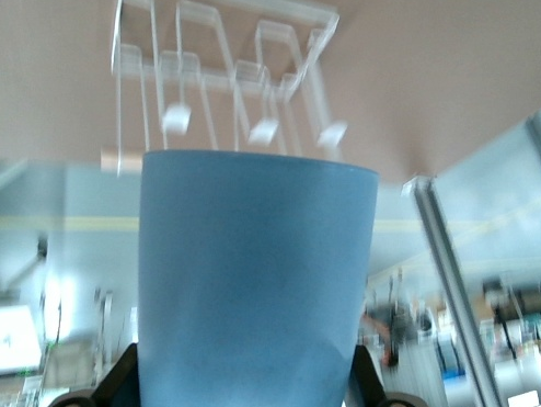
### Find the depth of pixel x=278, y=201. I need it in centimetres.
10.1 centimetres

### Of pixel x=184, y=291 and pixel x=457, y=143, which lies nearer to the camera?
pixel x=184, y=291

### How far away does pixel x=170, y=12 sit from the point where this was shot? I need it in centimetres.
41.2 centimetres

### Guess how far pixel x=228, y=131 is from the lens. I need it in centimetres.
61.4 centimetres

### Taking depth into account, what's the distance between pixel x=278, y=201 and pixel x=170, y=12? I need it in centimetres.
37.6 centimetres

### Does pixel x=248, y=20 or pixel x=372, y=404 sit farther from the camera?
pixel x=248, y=20

